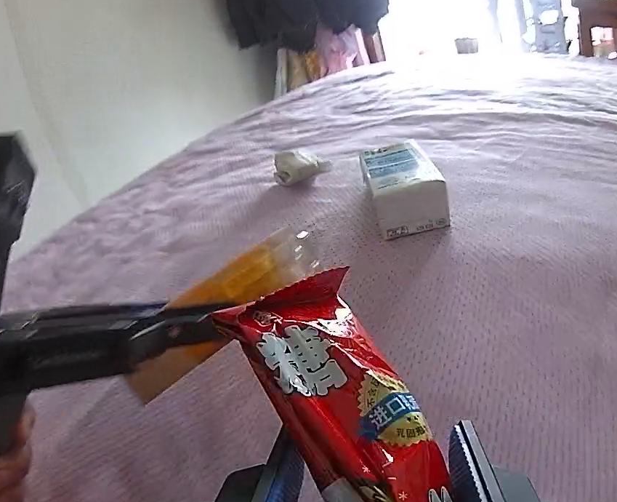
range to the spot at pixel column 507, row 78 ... 84 cm
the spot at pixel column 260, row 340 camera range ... 12 cm
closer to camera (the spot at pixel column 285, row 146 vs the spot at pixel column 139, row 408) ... The spot at pixel column 139, row 408
